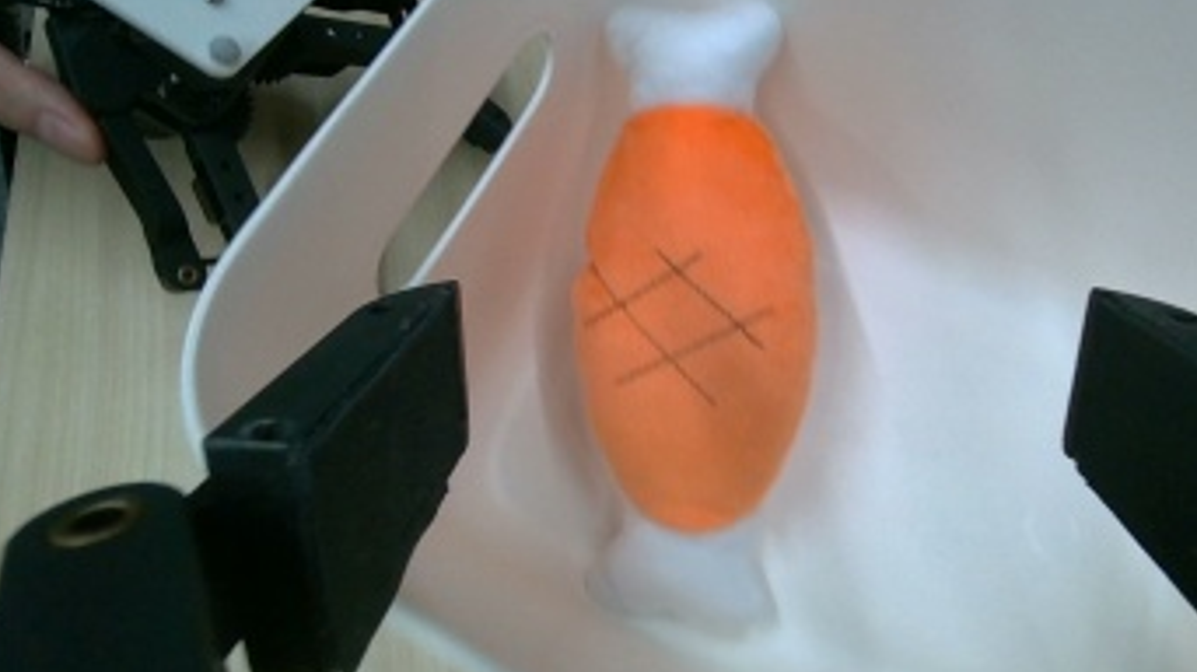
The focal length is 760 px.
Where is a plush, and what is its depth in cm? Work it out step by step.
Pixel: (694, 295)
Opposite edges: (694, 12), (694, 621)
Size in the image = 621 − 12 = 609 px
Physical size ≈ 18.9 cm
Distance = focal length × physical size ÷ size in the image = 760 × 18.9 ÷ 609 = 23.6 cm
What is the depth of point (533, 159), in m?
0.234
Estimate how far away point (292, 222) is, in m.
0.141
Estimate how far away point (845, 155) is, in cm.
27.6
